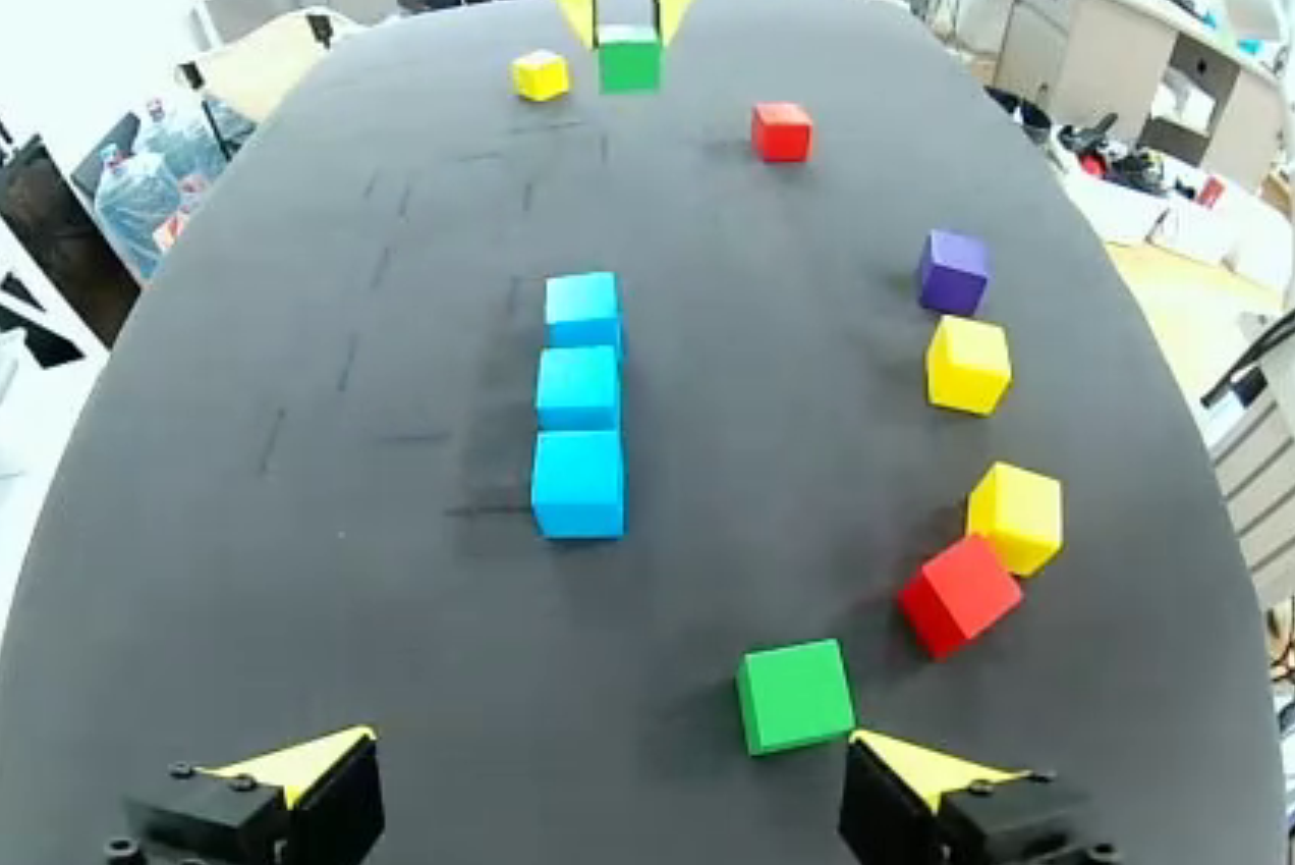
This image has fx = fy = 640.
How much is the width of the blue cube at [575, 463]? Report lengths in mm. Approximately 32 mm.
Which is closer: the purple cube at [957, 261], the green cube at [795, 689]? The green cube is nearer.
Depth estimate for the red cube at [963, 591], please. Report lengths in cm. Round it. 19 cm from the camera.
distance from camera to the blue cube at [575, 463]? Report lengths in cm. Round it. 23 cm, roughly.
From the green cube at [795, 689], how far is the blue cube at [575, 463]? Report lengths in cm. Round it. Best guess: 11 cm.
